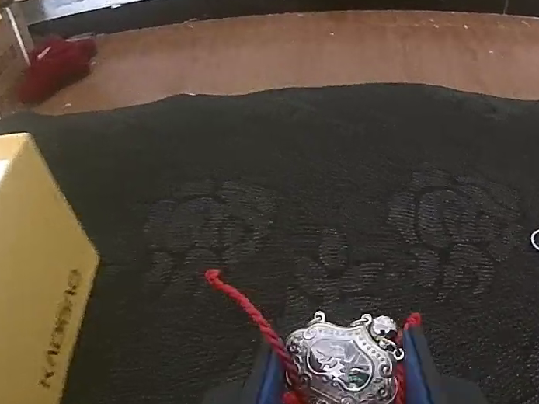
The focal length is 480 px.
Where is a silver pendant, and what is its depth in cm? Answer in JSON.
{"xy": [345, 367], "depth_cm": 11.4}
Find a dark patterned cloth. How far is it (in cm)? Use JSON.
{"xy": [380, 200], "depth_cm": 31.1}
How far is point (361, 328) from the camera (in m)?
0.120
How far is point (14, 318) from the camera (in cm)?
18.6
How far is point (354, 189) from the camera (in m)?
0.317
